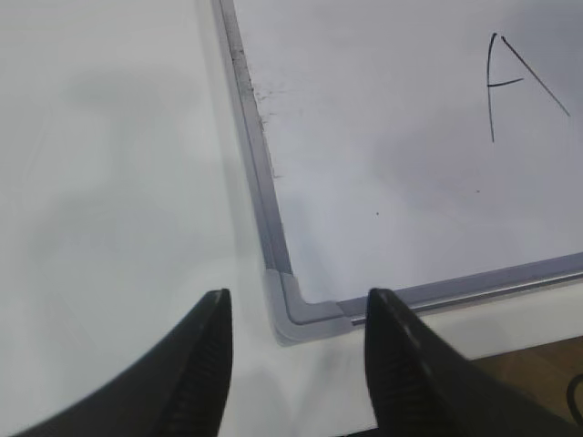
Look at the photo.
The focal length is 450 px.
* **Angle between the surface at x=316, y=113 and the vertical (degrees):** 89
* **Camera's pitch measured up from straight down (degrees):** 21
